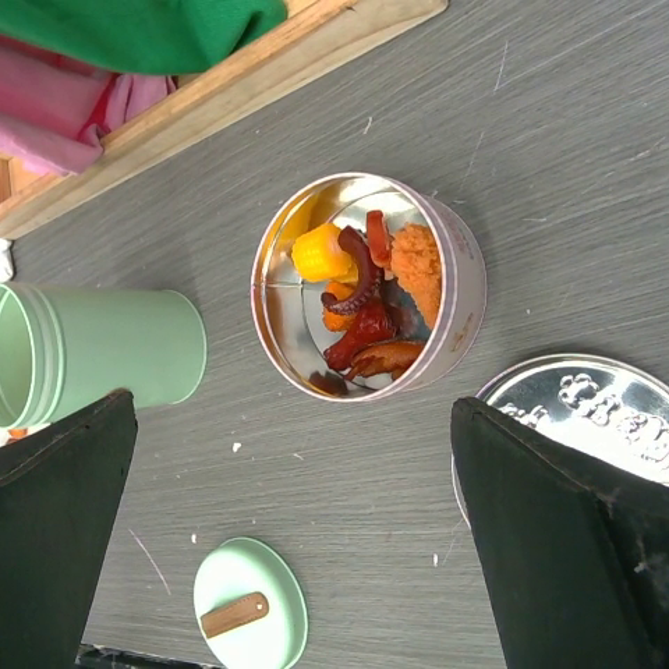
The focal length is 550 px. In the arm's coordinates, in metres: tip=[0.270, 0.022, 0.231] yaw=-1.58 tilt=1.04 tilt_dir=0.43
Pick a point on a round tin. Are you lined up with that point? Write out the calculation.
Round tin: at (595, 404)
Where the gripper would land if it went straight down: (511, 374)
Error right in the picture ≈ 0.044 m
Error up in the picture ≈ -0.016 m
Picture right, in the arm's axes = (cos(yaw), sin(yaw)) = (cos(-1.58), sin(-1.58)) = (-0.009, -1.000)
Picture up, in the arm's axes = (-sin(yaw), cos(yaw)) = (1.000, -0.009)
Move = error right · picture right + error up · picture up = 0.044 · (-0.009, -1.000) + (-0.016) · (1.000, -0.009) = (-0.016, -0.044) m
Target = tip + move = (0.270, 0.022) + (-0.016, -0.044) = (0.254, -0.022) m
Distance to move = √((-0.016)² + (-0.044)²) = 0.047 m
Lined up (within 0.02 m)? 0.047 ≥ 0.02, so no
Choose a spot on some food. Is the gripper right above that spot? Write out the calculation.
Food: at (321, 261)
Where the gripper would land if it went straight down: (511, 374)
Error right in the picture ≈ -0.113 m
Error up in the picture ≈ 0.074 m
Picture right, in the arm's axes = (cos(yaw), sin(yaw)) = (cos(-1.58), sin(-1.58)) = (-0.009, -1.000)
Picture up, in the arm's axes = (-sin(yaw), cos(yaw)) = (1.000, -0.009)
Move = error right · picture right + error up · picture up = -0.113 · (-0.009, -1.000) + 0.074 · (1.000, -0.009) = (0.075, 0.112) m
Target = tip + move = (0.270, 0.022) + (0.075, 0.112) = (0.345, 0.134) m
Distance to move = √(0.075² + 0.112²) = 0.135 m
Lined up (within 0.02 m)? 0.135 ≥ 0.02, so no
